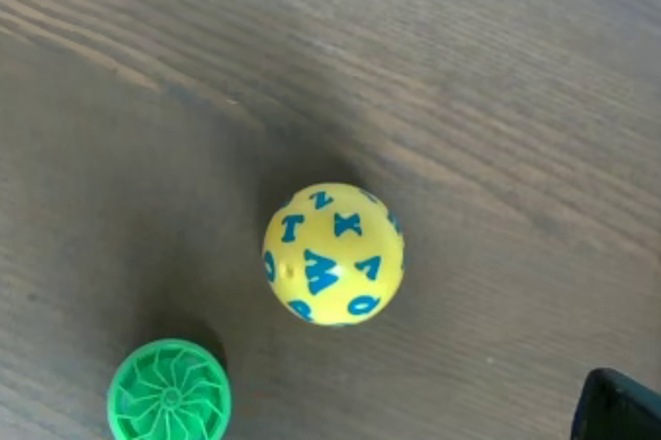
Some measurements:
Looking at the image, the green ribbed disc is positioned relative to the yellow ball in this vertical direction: down.
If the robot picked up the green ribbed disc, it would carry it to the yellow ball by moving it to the right in the frame.
